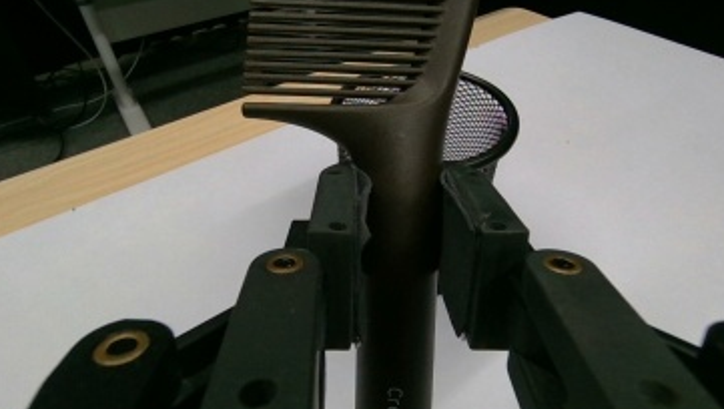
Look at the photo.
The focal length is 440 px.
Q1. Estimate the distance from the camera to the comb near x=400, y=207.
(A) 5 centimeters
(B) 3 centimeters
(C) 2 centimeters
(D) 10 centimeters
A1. D

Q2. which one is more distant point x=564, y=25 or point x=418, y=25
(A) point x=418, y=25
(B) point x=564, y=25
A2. B

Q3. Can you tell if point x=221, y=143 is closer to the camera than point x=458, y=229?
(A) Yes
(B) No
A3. B

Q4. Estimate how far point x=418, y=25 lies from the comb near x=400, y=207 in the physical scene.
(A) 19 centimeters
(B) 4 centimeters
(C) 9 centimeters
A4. B

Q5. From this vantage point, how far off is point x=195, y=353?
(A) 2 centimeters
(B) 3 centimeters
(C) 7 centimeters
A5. C

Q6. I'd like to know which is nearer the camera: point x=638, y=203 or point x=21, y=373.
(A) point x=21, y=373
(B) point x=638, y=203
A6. A

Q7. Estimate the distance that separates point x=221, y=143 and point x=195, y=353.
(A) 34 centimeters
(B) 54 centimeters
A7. A

